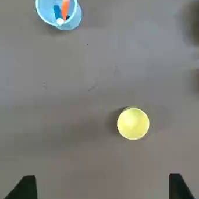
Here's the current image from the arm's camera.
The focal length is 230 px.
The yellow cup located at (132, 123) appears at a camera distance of 54.3 centimeters.
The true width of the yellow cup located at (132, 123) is 7.7 centimeters.
